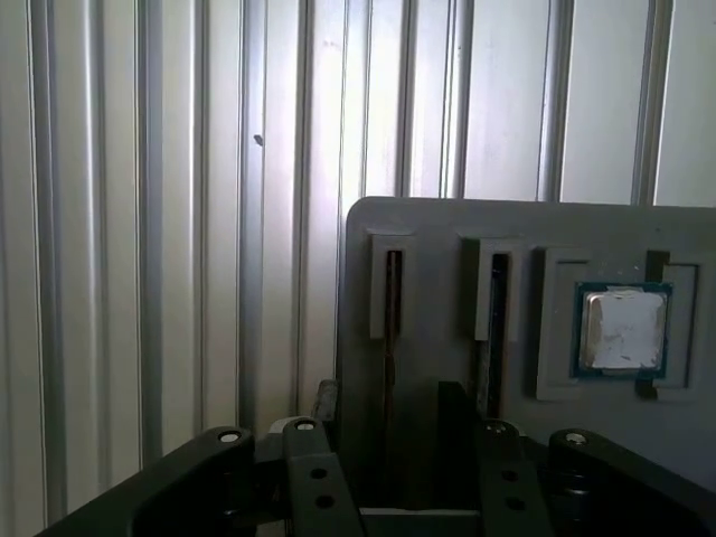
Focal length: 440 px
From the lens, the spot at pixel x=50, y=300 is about 0.176 m away.
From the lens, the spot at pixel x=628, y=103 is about 0.174 m away.
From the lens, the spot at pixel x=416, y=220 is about 0.168 m away.
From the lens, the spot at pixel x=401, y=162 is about 0.174 m away.
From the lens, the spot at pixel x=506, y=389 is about 0.172 m away.
